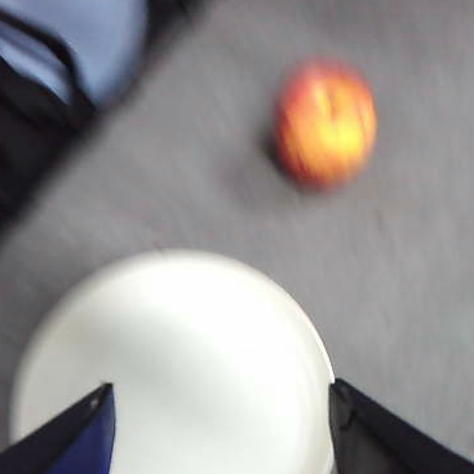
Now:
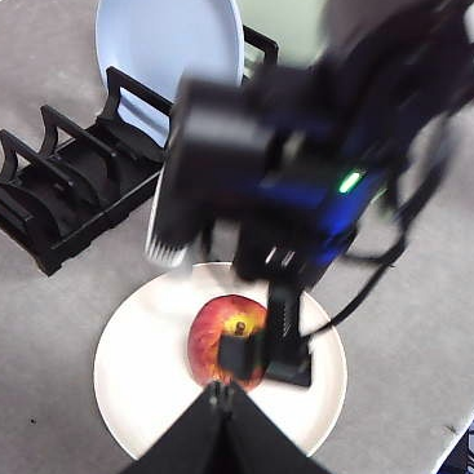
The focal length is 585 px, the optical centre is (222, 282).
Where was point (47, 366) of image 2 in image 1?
out of view
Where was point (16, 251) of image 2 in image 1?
out of view
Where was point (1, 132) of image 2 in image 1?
out of view
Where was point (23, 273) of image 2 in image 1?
out of view
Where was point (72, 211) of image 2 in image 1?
out of view
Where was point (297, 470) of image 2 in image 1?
on the gripper
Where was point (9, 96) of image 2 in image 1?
out of view
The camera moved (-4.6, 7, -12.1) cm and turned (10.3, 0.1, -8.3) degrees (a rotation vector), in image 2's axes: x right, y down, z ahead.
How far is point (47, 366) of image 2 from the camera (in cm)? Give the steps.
In image 1: out of view, so can't triangulate
Estimated depth ≈ 49.9 cm
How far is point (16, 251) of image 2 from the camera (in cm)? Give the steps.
In image 1: out of view, so can't triangulate
Estimated depth ≈ 57.0 cm
